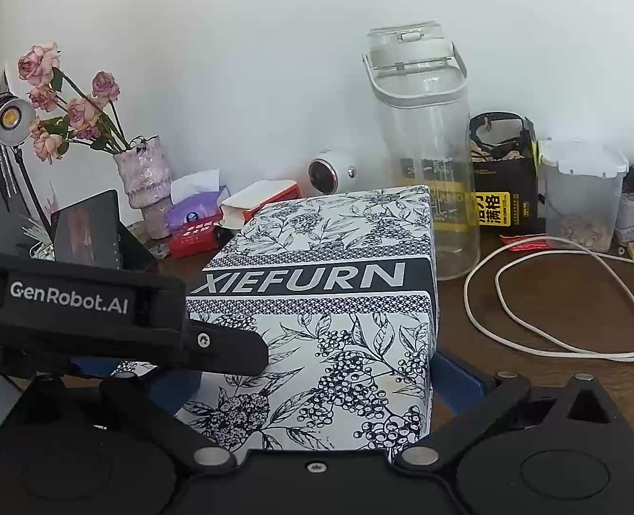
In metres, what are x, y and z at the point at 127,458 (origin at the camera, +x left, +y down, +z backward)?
(0.033, 0.035, -0.049)

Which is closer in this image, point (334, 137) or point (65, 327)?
point (65, 327)

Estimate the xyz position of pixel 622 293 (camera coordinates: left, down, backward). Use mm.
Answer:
(-322, 34, -270)

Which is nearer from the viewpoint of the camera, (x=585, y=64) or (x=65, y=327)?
(x=65, y=327)

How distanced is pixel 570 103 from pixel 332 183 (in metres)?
0.383

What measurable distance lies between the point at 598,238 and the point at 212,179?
0.725m

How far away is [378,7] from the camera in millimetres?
430

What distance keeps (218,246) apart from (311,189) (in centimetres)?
20.3

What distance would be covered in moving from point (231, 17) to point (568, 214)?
0.646 meters

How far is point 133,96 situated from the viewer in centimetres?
77.4

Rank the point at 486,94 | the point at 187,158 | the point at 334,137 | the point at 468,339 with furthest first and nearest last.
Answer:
the point at 187,158 > the point at 334,137 > the point at 486,94 > the point at 468,339

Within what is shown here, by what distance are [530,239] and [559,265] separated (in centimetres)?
5.4

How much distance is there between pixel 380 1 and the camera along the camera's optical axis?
0.422m

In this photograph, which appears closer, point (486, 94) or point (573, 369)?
point (573, 369)

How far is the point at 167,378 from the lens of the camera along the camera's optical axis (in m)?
0.096

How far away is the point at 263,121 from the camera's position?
0.639 m

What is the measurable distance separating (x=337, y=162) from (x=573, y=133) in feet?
1.185

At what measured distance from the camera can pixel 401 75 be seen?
29.8 cm

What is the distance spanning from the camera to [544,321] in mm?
284

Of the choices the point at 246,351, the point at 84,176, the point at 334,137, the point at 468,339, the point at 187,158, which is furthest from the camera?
the point at 84,176

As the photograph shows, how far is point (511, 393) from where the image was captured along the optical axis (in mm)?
74

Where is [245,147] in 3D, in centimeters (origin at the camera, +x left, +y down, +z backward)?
(14.3, -22.2, -68.9)

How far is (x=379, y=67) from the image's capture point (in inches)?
12.00
